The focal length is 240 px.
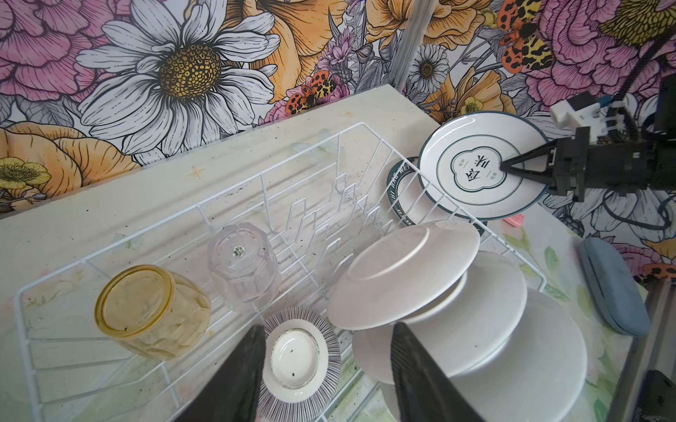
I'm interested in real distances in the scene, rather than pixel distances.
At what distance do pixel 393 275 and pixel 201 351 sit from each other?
0.841 feet

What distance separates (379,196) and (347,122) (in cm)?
21.4

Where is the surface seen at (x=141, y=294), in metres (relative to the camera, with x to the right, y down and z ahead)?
(-0.175, 0.080, 0.222)

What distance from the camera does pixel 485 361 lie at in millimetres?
203

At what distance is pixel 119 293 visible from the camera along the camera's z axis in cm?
22.0

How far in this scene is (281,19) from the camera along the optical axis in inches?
16.96

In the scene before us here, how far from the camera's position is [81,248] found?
34.6 cm

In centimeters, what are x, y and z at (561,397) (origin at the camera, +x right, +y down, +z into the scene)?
(16.2, 12.8, 16.7)

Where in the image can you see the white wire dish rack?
(197, 206)

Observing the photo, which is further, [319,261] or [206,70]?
[206,70]

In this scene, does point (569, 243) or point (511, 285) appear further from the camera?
point (569, 243)

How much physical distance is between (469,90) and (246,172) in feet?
1.899

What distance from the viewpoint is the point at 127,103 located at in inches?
14.76

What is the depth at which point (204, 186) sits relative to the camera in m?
0.430

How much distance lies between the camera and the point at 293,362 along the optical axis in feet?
0.781

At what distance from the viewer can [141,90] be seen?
37.4cm

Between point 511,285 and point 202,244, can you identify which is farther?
point 202,244

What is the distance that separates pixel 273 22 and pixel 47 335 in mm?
531
